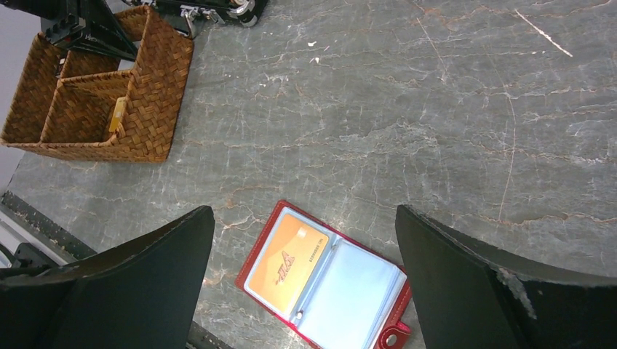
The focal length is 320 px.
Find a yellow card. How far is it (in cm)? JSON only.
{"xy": [298, 241], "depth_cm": 31.4}
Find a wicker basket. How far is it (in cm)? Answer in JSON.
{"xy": [57, 125], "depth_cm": 42.9}
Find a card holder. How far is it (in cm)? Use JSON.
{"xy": [322, 283], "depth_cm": 29.4}
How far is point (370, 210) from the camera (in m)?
0.30
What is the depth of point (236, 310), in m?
0.33
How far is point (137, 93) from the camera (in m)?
0.38
